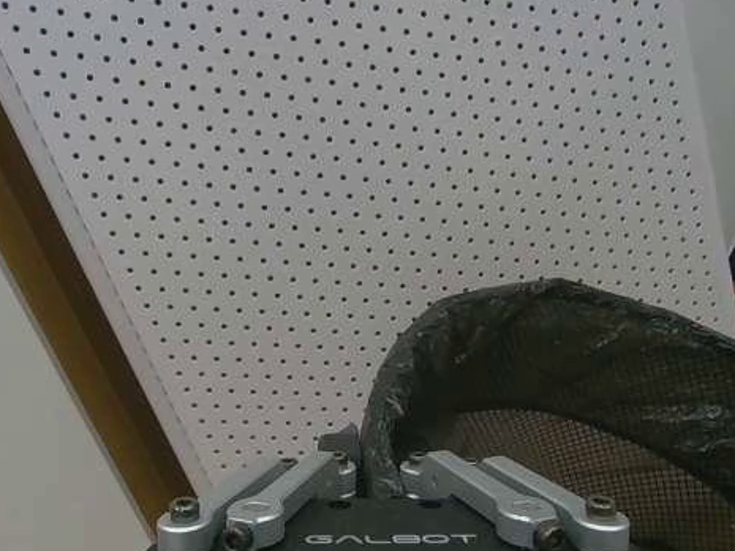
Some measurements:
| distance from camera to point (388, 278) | 55.1cm. |
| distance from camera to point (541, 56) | 53.3cm. |
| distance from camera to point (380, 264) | 54.7cm. |
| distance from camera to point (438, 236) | 55.2cm. |
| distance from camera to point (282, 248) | 52.7cm. |
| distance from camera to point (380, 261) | 54.7cm. |
